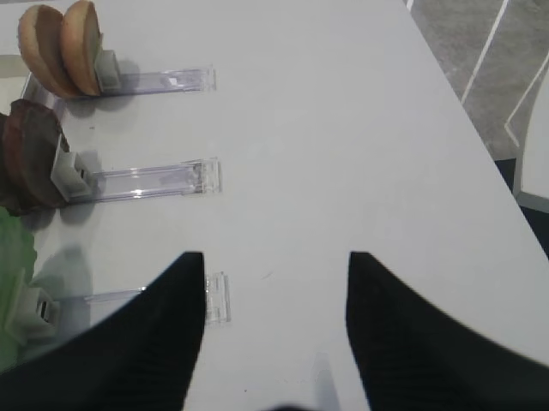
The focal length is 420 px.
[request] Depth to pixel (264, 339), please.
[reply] About 320 mm
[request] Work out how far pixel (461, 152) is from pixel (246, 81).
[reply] About 251 mm
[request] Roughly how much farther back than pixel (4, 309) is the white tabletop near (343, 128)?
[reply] About 175 mm
